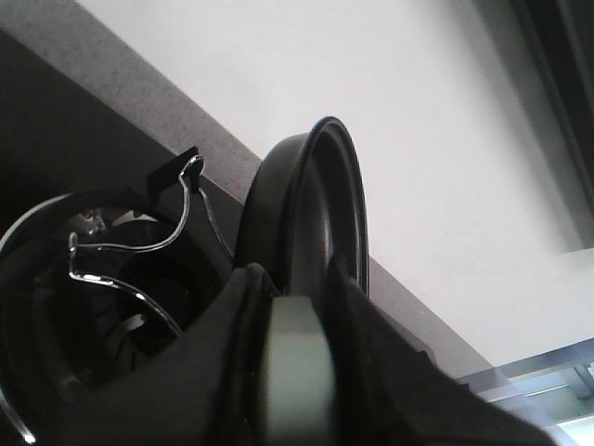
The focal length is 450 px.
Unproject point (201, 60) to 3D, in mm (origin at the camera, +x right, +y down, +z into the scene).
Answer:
(-95, -140, 451)

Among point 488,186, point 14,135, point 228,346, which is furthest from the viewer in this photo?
point 488,186

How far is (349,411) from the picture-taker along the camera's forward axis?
0.264 ft

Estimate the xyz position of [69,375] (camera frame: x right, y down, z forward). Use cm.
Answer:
(-11.2, 8.5, 22.4)

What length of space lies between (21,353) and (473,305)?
0.81 m

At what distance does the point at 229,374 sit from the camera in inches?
2.88

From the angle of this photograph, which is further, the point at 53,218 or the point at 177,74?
the point at 177,74

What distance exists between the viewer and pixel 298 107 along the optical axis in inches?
19.63

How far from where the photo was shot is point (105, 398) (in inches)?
2.37

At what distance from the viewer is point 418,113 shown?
0.52 metres

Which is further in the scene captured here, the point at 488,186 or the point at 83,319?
the point at 488,186

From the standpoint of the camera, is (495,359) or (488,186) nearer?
(488,186)

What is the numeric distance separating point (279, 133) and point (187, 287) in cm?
27.3

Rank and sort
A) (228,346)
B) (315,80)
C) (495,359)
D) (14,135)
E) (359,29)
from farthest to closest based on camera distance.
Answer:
(495,359), (315,80), (359,29), (14,135), (228,346)

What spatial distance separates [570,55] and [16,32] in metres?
0.44

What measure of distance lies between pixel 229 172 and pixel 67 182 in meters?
0.20

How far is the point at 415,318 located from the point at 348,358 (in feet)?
2.42

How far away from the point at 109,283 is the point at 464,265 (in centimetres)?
64.6

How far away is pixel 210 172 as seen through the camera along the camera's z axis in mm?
448

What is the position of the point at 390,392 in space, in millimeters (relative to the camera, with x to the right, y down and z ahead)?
(13, 28, 66)

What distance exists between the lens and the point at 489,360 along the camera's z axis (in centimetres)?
108.2

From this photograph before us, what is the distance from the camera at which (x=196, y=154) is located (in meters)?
0.32

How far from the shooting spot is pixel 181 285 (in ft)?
0.95
